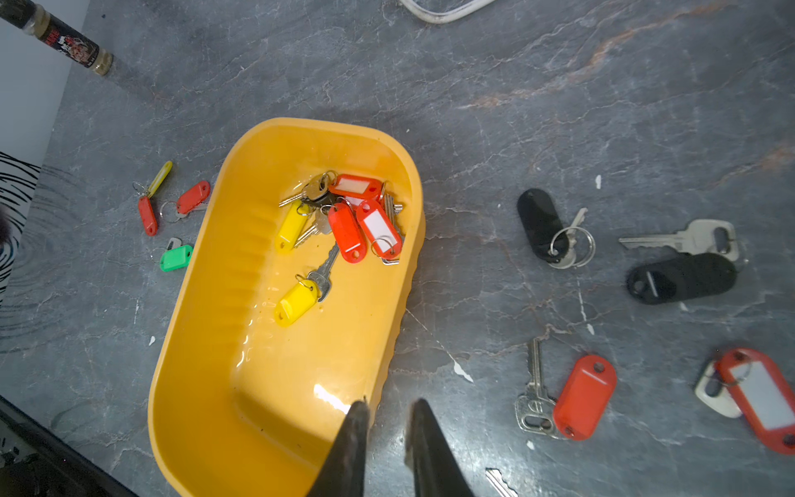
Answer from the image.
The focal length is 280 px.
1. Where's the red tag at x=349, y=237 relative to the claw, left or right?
left
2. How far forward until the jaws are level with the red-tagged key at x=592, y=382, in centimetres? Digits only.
5.5
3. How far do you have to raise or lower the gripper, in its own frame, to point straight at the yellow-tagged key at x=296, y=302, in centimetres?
6.1 down
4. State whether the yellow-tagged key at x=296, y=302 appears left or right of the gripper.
left
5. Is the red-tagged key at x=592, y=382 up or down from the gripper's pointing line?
down
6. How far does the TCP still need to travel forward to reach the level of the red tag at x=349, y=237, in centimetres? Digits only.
14.6
